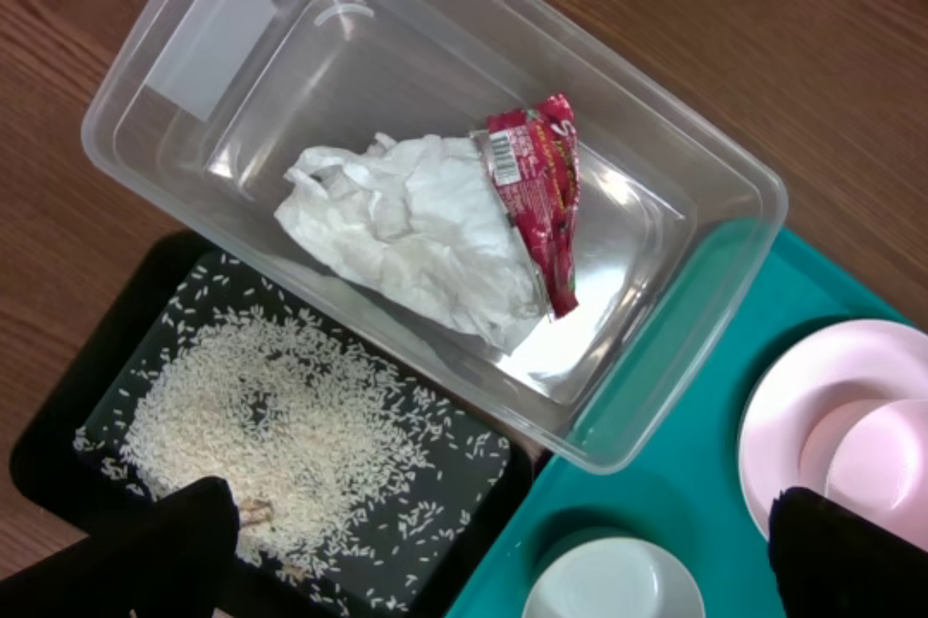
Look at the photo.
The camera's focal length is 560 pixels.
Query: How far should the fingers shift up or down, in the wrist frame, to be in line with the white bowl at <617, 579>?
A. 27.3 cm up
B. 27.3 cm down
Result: B
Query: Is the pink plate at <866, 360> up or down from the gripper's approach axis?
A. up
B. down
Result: B
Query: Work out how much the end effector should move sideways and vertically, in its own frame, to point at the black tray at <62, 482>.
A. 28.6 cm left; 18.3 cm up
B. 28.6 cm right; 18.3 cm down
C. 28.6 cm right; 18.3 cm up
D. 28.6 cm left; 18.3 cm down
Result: D
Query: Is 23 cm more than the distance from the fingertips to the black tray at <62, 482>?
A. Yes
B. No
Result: B
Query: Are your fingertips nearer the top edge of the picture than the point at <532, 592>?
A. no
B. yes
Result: B
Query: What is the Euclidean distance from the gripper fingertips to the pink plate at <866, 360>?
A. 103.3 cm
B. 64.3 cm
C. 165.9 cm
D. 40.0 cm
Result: D
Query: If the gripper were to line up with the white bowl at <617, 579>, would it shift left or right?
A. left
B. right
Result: B
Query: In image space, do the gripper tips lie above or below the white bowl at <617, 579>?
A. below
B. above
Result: B
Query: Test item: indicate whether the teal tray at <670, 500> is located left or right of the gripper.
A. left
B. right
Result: B
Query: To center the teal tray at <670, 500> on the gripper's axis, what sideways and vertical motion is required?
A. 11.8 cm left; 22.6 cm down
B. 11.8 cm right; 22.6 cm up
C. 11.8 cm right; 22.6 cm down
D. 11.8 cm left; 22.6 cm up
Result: C
